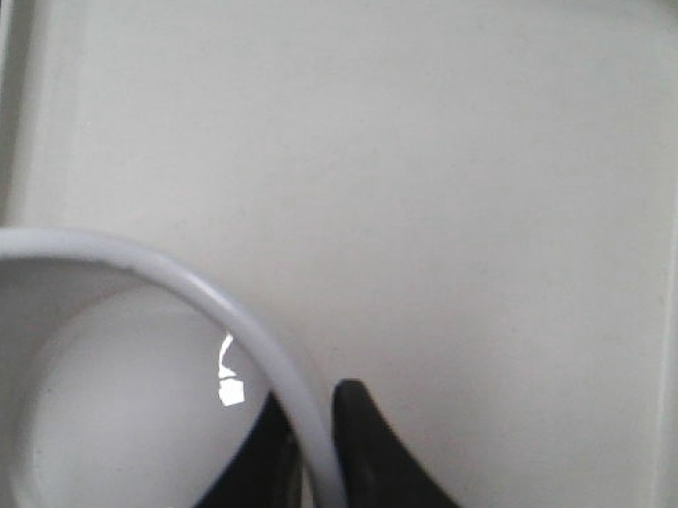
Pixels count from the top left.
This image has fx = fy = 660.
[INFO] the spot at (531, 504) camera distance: 8.3 inches
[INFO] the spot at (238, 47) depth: 7.7 inches
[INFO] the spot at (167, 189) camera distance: 7.4 inches
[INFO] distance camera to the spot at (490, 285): 8.3 inches
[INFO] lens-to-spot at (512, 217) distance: 8.4 inches
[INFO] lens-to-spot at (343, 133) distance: 7.9 inches
